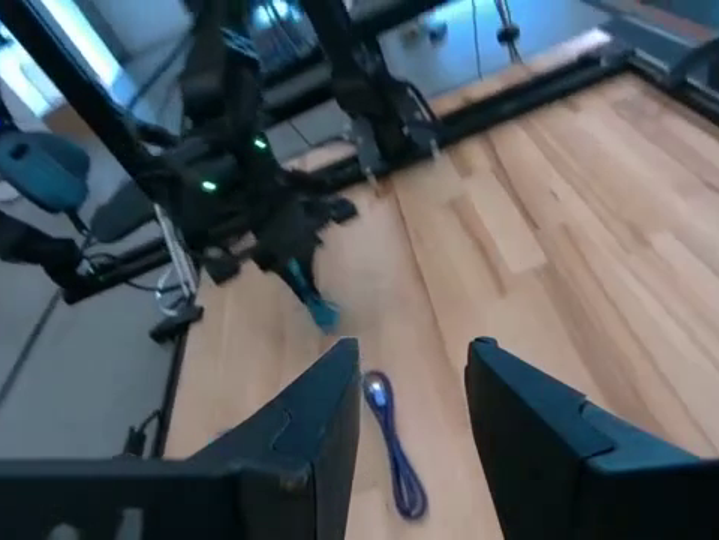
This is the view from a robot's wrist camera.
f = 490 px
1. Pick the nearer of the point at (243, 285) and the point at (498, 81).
The point at (243, 285).
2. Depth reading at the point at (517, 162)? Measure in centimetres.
About 65.4 cm.
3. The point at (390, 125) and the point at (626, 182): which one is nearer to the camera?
The point at (626, 182).
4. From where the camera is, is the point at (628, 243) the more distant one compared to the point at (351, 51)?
No.
